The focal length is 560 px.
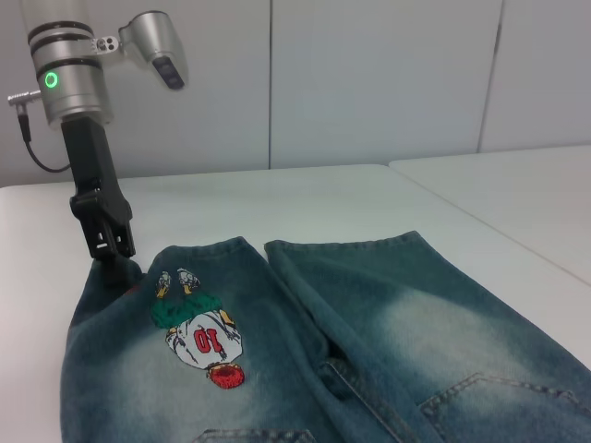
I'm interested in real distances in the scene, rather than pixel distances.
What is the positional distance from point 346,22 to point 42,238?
0.527 meters

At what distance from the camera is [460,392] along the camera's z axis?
40.7cm

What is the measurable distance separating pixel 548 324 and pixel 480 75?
22.69 inches

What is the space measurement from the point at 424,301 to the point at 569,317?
12.8 centimetres

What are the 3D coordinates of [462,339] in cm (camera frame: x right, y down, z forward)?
(13.4, 9.7, 46.8)

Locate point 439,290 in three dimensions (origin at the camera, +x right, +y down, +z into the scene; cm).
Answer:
(13.3, 6.5, 53.9)

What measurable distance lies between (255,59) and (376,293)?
45.6 cm

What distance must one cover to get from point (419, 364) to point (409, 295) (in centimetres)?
10.2

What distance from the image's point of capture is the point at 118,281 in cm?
51.7

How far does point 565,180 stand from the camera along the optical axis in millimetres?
886

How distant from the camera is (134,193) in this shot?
772mm

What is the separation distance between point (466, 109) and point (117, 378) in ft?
2.524

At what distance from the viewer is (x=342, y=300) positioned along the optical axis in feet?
1.659

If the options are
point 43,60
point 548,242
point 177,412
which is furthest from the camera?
point 548,242

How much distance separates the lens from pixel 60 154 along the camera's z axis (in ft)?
2.676

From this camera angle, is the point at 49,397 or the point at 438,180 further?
the point at 438,180

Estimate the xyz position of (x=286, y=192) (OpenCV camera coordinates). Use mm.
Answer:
(-20, -43, 795)

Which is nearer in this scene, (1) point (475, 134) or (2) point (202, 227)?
(2) point (202, 227)

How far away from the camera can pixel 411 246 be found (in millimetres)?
629

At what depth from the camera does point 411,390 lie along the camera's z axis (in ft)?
1.335

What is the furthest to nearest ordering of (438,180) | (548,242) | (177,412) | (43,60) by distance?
(438,180)
(548,242)
(43,60)
(177,412)

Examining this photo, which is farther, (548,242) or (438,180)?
(438,180)

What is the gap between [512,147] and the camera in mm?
1037
